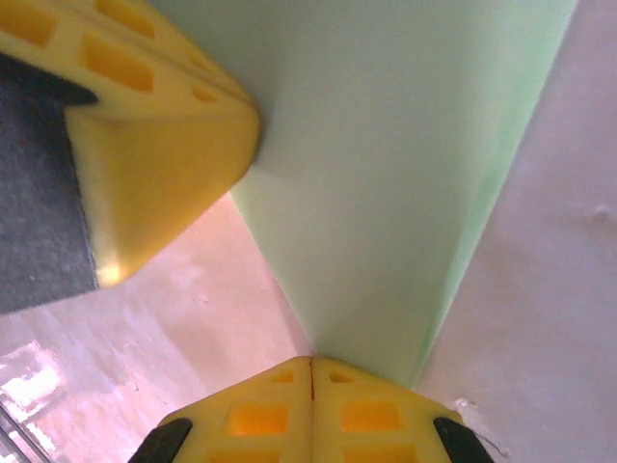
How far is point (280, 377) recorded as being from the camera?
80mm

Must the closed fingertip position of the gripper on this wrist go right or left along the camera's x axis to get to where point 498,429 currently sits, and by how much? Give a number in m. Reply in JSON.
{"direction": "right", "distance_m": 0.036}

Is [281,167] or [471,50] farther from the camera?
[281,167]

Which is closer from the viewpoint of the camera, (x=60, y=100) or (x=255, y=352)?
(x=60, y=100)

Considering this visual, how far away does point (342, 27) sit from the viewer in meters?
0.066

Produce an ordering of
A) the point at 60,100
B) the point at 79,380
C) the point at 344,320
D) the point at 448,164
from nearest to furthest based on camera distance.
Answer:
the point at 60,100 → the point at 448,164 → the point at 344,320 → the point at 79,380

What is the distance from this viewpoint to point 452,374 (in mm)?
74

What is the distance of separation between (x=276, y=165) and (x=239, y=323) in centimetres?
4.6

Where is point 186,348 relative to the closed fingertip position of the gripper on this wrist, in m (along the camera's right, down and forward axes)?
(-0.039, 0.001, 0.027)

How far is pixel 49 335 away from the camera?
0.177 m

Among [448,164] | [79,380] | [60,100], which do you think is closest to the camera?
[60,100]

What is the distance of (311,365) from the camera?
85 millimetres

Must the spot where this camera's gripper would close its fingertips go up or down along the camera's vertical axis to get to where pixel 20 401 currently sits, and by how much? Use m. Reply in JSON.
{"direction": "down", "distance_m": 0.067}

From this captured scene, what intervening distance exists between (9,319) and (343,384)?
0.681ft

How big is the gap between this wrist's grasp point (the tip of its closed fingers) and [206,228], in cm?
4.7

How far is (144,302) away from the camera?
0.411 ft

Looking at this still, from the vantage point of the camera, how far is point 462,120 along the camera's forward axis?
0.061 m

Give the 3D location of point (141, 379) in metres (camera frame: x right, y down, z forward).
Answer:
(-0.063, 0.054, 0.142)

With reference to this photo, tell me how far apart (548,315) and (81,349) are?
0.174 meters

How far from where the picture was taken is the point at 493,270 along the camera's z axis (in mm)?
65

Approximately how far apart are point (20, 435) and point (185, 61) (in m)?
0.301

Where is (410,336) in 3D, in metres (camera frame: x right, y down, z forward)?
(0.021, 0.020, 0.077)

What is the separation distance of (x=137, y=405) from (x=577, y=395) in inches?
5.86

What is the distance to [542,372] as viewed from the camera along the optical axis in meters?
0.065

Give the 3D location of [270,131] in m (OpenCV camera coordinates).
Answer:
(-0.008, -0.022, 0.080)

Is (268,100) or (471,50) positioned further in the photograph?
(268,100)
